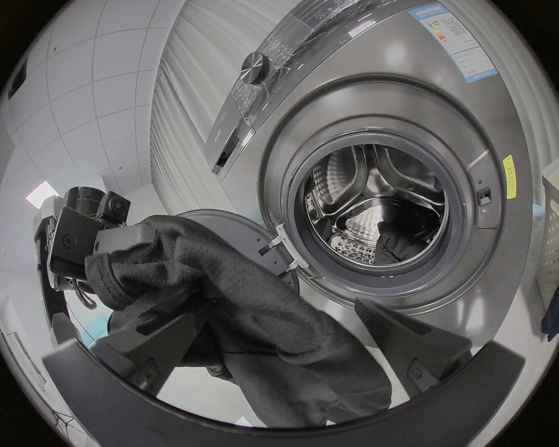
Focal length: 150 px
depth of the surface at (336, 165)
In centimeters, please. 49.2 centimeters.
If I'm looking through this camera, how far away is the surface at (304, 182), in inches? 11.1 inches.
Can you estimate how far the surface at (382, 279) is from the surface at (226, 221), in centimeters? 37.8 centimeters.
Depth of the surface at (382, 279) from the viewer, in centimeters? 29.2 centimeters.
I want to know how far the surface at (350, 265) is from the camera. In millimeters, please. 360 millimeters.
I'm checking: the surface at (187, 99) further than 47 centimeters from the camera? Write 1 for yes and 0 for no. 1
